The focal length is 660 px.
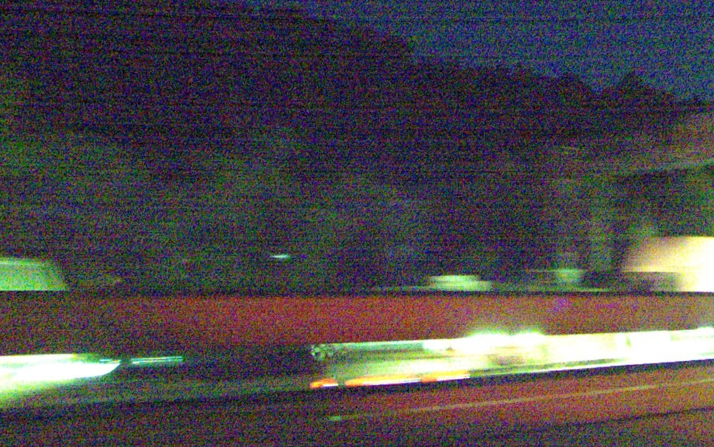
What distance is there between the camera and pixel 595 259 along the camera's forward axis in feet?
107

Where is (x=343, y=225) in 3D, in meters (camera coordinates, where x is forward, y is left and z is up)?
(29.18, 0.53, -0.12)

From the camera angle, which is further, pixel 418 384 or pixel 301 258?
pixel 301 258

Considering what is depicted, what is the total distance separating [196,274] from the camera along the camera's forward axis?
2667 centimetres

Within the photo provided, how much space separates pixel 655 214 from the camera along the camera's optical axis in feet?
135

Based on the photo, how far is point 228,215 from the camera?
27.3 meters

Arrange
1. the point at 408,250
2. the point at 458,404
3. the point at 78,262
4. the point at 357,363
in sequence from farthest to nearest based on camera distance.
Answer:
the point at 408,250
the point at 78,262
the point at 357,363
the point at 458,404

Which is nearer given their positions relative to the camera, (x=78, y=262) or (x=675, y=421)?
(x=675, y=421)

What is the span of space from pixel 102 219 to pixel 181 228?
2.78 m

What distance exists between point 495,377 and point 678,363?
3.04ft

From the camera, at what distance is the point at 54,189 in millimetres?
26234

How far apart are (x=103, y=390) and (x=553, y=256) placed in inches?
1502

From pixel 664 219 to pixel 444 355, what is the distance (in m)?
44.3

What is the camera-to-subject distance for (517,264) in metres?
43.9

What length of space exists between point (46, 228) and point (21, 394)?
2714 centimetres

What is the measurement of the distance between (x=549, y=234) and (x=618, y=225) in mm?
6077

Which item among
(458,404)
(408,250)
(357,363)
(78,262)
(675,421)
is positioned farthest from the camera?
(408,250)

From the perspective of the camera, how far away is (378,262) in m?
34.6

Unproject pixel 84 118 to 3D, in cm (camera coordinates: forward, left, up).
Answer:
(7619, 2842, 1046)

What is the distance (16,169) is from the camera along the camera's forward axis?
24305 mm

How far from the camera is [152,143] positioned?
270 ft

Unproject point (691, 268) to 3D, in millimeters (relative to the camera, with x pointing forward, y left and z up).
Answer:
(20135, -10805, -1361)

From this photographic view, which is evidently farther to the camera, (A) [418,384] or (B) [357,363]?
(B) [357,363]
